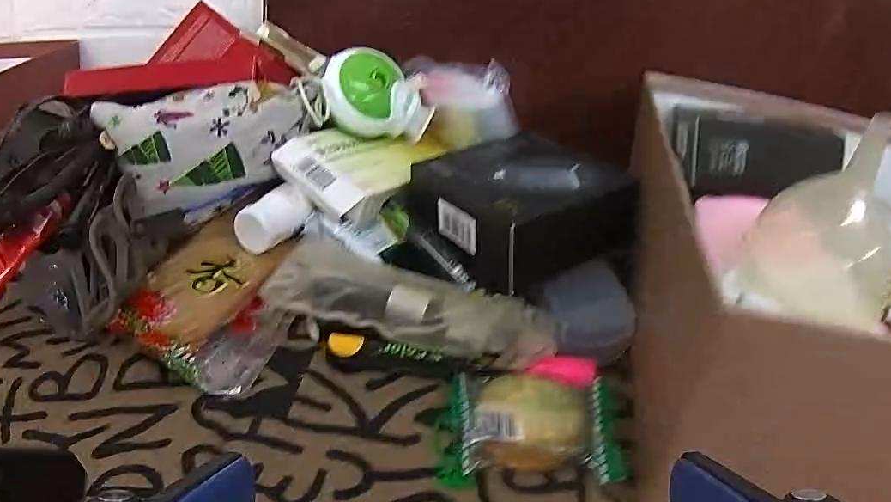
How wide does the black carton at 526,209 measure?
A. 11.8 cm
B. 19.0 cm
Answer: A
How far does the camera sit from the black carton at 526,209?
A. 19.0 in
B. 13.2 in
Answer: B
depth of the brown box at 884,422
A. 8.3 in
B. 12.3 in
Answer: A
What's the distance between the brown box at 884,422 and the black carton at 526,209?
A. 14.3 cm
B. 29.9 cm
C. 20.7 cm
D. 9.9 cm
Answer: C
